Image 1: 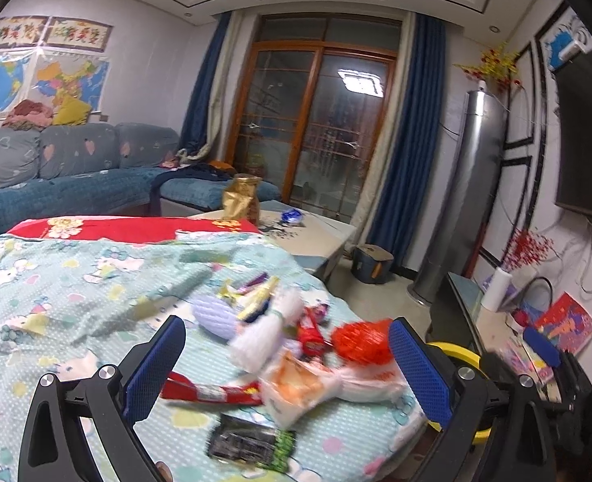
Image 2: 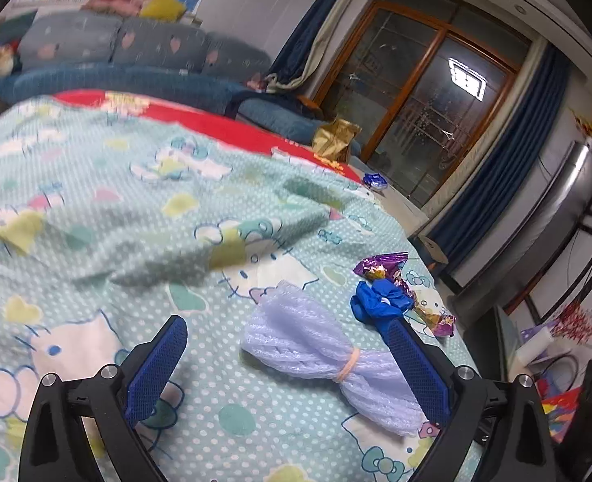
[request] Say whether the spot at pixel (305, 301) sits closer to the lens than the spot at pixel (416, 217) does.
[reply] yes
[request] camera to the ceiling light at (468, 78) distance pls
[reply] 159 cm
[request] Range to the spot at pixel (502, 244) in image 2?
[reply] 159 cm
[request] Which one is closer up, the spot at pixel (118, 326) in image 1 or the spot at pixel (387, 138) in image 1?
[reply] the spot at pixel (118, 326) in image 1
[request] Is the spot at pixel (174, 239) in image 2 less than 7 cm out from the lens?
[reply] no
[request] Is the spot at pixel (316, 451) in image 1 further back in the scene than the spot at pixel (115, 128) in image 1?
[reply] no
